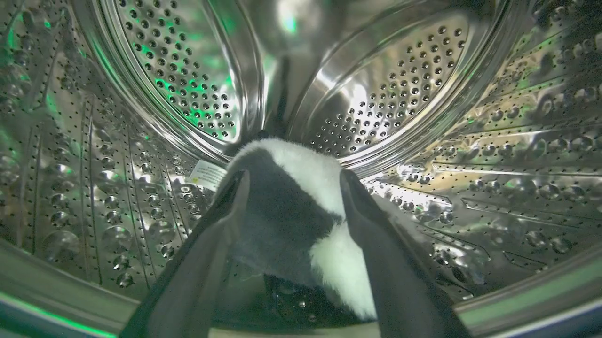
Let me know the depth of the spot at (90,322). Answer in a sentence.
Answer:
The spot at (90,322) sits 110 mm from the camera.
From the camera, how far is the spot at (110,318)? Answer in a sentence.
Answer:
The range from the camera to the spot at (110,318) is 115 mm.
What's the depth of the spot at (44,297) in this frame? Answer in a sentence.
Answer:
Measured from the camera, the spot at (44,297) is 103 mm away.
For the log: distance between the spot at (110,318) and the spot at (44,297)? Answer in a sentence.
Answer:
The actual distance between the spot at (110,318) and the spot at (44,297) is close to 32 mm.
